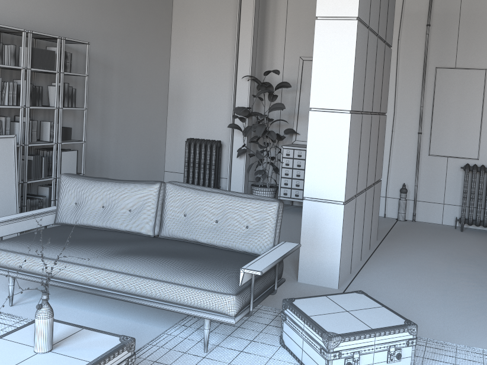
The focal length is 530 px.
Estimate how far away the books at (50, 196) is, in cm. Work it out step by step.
Endpoints: (48, 184), (48, 205)
Real span ≈ 27.2 cm
Span in the image = 205 - 184 = 21 px
Distance from the camera = focal length * real span / span in the image = 530 * 27.2 / 21 = 686.5 cm
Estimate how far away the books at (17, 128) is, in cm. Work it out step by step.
Endpoints: (23, 117), (20, 144)
Real span ≈ 31.6 cm
Span in the image = sqrt((23 - 20)^2 + (144 - 117)^2) = 27 px
Distance from the camera = focal length * real span / span in the image = 530 * 31.6 / 27 = 620.3 cm
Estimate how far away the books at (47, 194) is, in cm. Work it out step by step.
Endpoints: (45, 184), (45, 207)
Real span ≈ 28.0 cm
Span in the image = 207 - 184 = 23 px
Distance from the camera = focal length * real span / span in the image = 530 * 28.0 / 23 = 645.2 cm
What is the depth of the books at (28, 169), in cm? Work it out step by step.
Endpoints: (26, 156), (26, 181)
Real span ≈ 29.2 cm
Span in the image = 181 - 156 = 25 px
Distance from the camera = focal length * real span / span in the image = 530 * 29.2 / 25 = 619.0 cm
